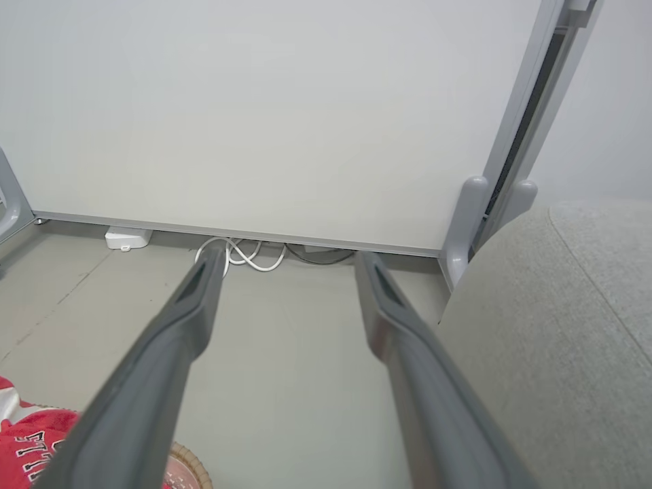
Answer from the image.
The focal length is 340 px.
> Is the spot at pixel x=481, y=94 more than 40 centimetres from where the picture was taken?
yep
> Distance of the spot at pixel x=54, y=401 from the lens?
That's 45.1 centimetres.
> please estimate depth for the spot at pixel x=189, y=35
About 48.5 centimetres.
